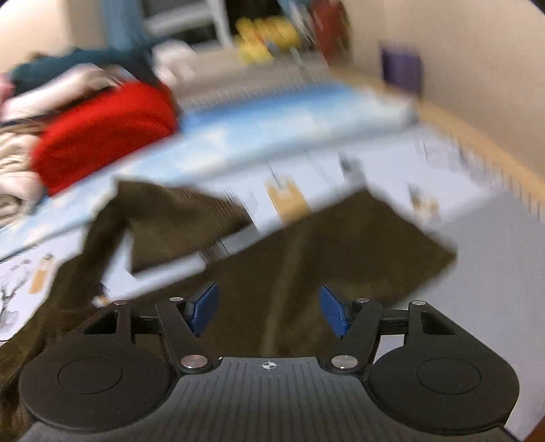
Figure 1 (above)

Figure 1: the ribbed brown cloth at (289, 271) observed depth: 13 inches
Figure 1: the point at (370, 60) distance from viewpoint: 45 inches
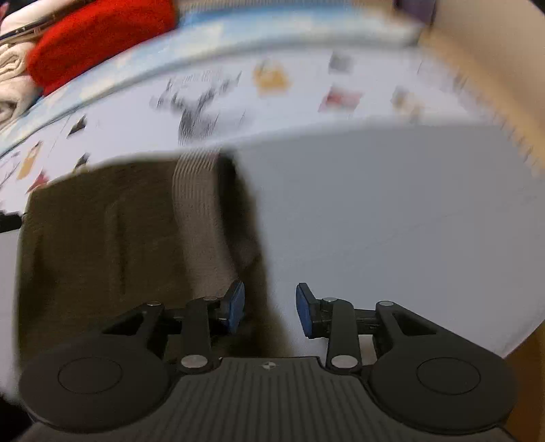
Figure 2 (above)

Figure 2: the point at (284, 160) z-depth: 12 inches
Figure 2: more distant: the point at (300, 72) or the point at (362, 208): the point at (300, 72)
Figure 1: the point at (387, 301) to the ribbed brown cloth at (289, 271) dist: 5 inches
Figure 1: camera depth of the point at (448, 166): 19 inches
